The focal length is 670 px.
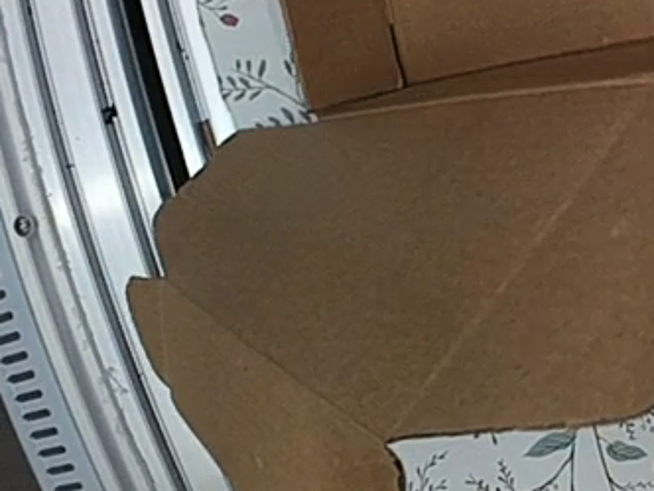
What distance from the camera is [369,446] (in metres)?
0.105

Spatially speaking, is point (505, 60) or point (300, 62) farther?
point (300, 62)

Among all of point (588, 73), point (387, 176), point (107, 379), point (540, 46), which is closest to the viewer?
point (588, 73)

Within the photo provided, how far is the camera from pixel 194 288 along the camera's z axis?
0.665ft

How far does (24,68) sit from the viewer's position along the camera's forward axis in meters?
0.311

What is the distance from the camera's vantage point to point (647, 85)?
0.381 feet

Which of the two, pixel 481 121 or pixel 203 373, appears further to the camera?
pixel 203 373

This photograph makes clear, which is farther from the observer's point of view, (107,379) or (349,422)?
(107,379)

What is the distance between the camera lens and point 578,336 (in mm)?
91

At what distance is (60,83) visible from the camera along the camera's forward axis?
312mm

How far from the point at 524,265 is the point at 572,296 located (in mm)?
13

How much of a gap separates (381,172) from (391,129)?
2.1 centimetres

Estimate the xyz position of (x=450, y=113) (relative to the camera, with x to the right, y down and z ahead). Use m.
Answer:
(0.031, -0.034, 0.167)

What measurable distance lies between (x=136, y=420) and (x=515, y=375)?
0.905 feet

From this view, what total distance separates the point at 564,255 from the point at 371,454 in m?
0.045

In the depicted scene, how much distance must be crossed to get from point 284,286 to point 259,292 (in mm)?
10

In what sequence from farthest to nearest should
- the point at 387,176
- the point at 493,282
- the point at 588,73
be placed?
the point at 387,176
the point at 588,73
the point at 493,282

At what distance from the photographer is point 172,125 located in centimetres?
31.1

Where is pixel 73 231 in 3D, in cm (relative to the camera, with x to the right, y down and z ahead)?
(-12.6, -0.6, 31.9)

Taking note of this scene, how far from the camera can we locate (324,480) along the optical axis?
122 millimetres

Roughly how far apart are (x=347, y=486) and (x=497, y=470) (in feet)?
0.768

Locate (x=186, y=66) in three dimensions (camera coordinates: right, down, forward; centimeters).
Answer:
(-6.8, -8.4, 30.7)

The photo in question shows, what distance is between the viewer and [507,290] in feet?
0.350
